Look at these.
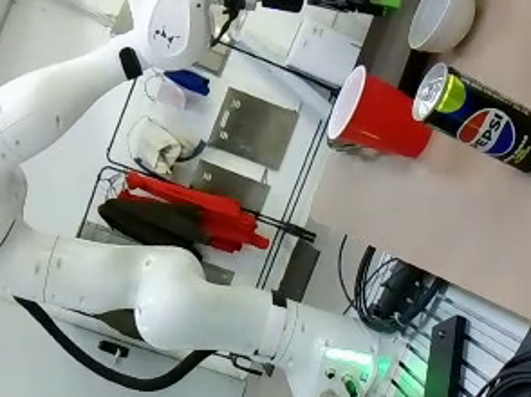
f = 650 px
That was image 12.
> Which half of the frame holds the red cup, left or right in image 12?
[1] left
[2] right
2
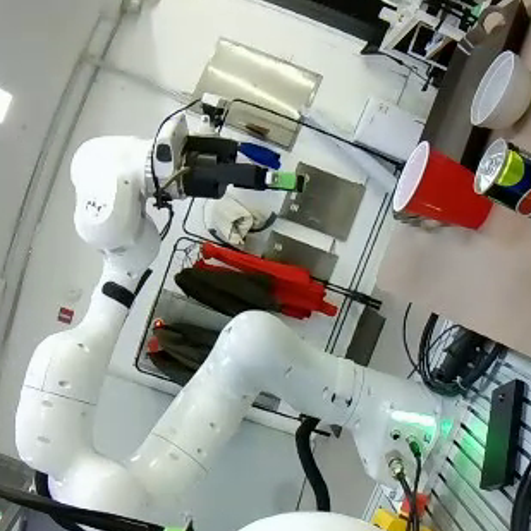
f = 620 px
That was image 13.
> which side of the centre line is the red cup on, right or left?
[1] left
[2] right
2
